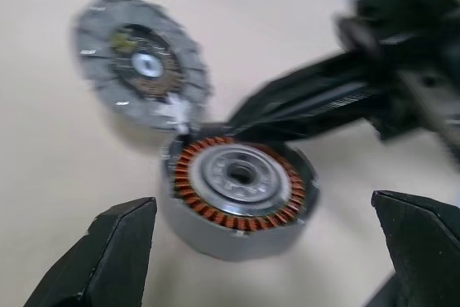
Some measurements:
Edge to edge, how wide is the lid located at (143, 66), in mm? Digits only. 88
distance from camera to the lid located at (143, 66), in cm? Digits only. 19.4
